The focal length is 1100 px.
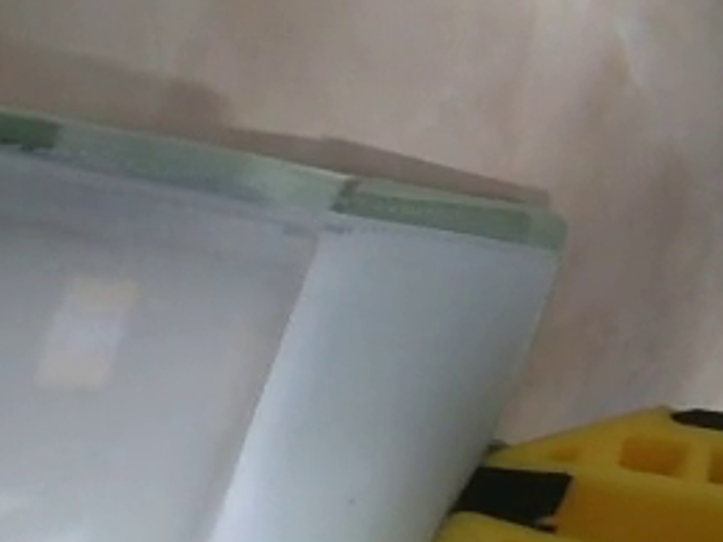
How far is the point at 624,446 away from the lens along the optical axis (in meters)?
0.19

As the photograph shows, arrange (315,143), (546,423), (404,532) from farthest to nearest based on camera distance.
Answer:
(546,423), (404,532), (315,143)

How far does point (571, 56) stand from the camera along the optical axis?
0.571 feet

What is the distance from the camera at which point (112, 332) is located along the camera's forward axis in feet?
0.35

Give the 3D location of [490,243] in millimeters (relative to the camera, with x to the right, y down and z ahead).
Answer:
(18, -4, 166)

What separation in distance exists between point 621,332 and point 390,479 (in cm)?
8.0

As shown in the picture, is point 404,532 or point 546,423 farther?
point 546,423

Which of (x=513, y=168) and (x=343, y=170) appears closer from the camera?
(x=343, y=170)

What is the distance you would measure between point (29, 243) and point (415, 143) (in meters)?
0.07

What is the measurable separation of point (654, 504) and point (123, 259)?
0.11 m

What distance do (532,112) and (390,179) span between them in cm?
3.3

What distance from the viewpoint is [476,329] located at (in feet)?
0.55

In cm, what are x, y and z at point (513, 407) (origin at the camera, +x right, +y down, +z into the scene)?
(2.6, 2.4, 20.4)

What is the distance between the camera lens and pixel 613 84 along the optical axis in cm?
18.7

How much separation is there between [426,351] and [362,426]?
15 mm

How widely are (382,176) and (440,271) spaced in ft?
0.05

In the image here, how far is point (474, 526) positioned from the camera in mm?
172

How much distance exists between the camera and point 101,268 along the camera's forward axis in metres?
0.10

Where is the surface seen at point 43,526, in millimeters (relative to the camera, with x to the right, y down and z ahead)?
(-33, 26, 109)

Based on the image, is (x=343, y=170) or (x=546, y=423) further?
(x=546, y=423)

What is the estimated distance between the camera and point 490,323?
0.559 ft

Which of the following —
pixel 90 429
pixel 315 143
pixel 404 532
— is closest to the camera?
pixel 90 429

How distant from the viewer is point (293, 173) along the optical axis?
13.4 centimetres
